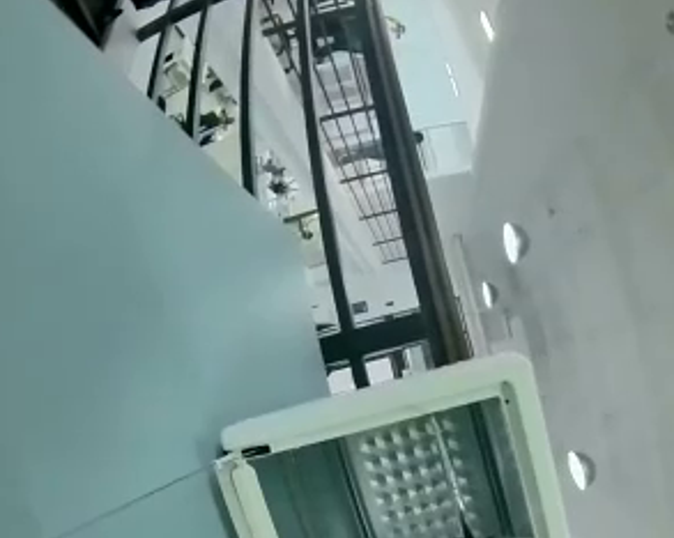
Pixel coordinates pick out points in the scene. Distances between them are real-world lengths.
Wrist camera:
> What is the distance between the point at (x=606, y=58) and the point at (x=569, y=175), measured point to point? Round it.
Looks like 150 centimeters.
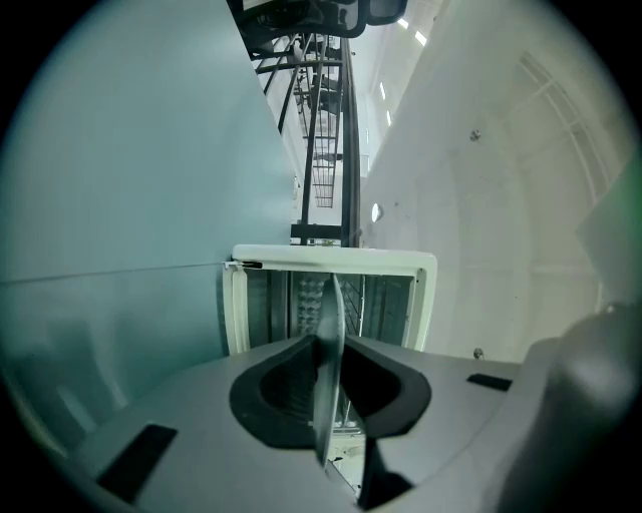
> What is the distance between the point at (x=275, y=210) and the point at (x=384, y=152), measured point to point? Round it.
Looks like 427 centimeters.
